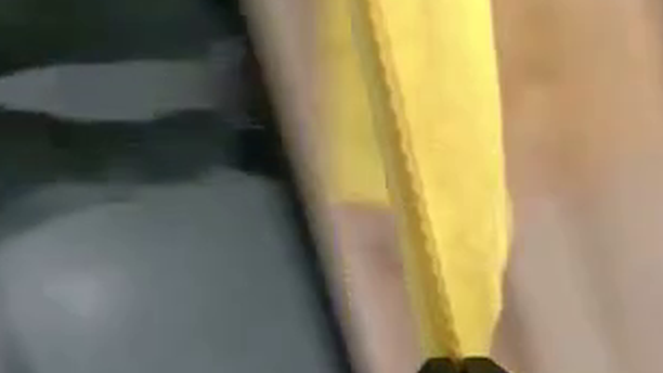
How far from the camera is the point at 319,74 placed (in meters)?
0.36

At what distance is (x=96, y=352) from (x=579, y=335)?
54.21 inches

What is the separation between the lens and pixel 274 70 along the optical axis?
37.0 cm

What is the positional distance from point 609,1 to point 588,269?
0.379 feet

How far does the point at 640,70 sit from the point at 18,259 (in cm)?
152.7

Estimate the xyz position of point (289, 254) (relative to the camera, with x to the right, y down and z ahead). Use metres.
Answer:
(-0.073, 0.125, 1.268)

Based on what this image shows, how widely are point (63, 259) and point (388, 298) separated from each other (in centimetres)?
130.2

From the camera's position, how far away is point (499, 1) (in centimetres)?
31.2

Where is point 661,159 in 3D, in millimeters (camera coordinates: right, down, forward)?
(140, -12, 289)

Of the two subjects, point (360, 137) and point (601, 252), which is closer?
point (601, 252)

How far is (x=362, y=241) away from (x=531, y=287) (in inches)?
3.48

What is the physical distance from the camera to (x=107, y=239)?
1.45 m

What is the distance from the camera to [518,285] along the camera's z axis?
1.063 feet

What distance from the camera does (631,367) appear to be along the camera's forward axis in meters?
0.30

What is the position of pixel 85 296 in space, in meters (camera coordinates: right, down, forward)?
(-0.512, 0.233, 1.502)

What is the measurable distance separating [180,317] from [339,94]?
1.13 meters

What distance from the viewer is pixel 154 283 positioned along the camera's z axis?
1.42m

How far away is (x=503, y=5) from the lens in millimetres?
312

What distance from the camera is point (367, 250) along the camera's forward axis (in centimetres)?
35.8

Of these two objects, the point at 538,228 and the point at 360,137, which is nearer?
the point at 538,228
